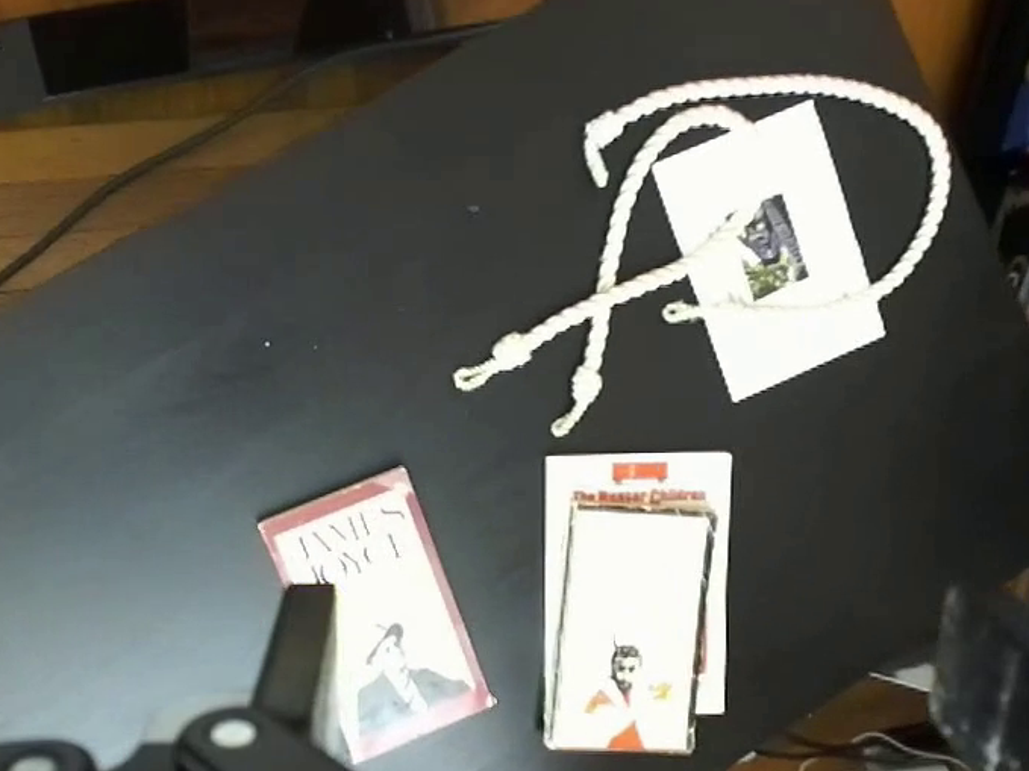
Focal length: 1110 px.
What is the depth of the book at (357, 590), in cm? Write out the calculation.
Actual size ≈ 18.5 cm
Edges: (322, 497), (414, 737)
Size in the image = √((414 - 322)² + (737 - 497)²) = 257 px
Depth = focal length · actual size / size in the image = 1110 · 18.5 / 257 = 79.9 cm
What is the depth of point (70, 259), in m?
1.148
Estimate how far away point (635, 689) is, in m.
0.787
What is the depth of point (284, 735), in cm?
11.6
